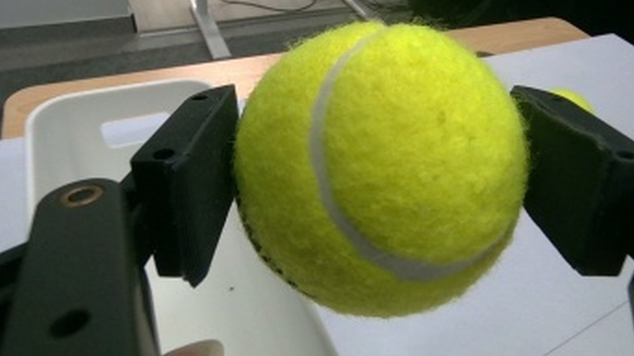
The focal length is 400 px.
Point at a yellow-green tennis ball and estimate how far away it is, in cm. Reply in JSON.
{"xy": [380, 143], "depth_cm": 6.0}
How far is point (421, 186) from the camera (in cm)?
6.1
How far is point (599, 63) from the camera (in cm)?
55.9
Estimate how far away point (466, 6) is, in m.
1.801
